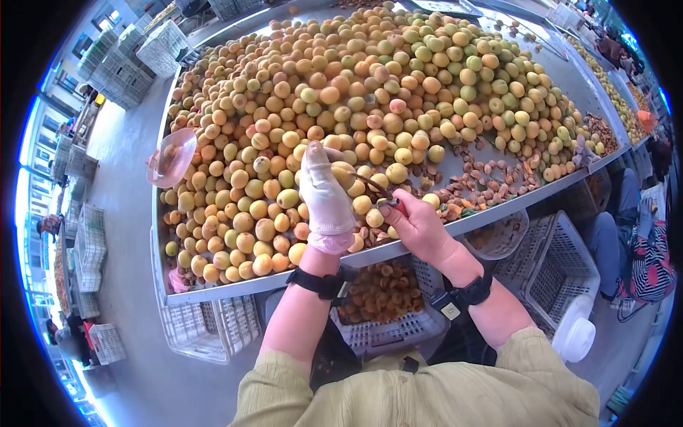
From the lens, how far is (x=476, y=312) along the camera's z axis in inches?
10.71

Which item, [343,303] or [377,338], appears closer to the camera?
[377,338]

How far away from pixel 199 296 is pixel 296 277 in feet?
0.981

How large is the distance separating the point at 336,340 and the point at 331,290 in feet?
0.546

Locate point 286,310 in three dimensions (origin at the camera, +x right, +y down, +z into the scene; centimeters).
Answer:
(-8.6, 12.6, 26.2)

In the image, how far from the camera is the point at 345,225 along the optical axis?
0.274 m

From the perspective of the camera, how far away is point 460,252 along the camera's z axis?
0.930 feet

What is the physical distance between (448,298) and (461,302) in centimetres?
2.7

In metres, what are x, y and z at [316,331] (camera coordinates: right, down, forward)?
(-0.051, 0.169, 0.283)

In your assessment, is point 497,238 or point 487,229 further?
point 487,229

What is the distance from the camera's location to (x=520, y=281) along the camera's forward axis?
0.568 m

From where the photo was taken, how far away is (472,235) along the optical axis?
75.6 cm

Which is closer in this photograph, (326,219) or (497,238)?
(326,219)

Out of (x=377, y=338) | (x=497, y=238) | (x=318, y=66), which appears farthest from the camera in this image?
(x=497, y=238)

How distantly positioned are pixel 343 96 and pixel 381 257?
1.154ft

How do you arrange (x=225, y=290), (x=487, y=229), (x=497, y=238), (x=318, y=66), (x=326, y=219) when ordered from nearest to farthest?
(x=326, y=219), (x=225, y=290), (x=318, y=66), (x=497, y=238), (x=487, y=229)

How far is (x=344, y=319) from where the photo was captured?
30.18 inches

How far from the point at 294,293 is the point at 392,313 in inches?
22.06

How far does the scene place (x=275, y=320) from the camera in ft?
0.869

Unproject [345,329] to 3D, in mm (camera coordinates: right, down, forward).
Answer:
(-22, 415, 717)

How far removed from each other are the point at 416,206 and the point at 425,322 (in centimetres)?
50.1

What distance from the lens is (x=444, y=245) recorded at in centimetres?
28.3

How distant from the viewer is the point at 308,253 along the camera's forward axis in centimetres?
28.7
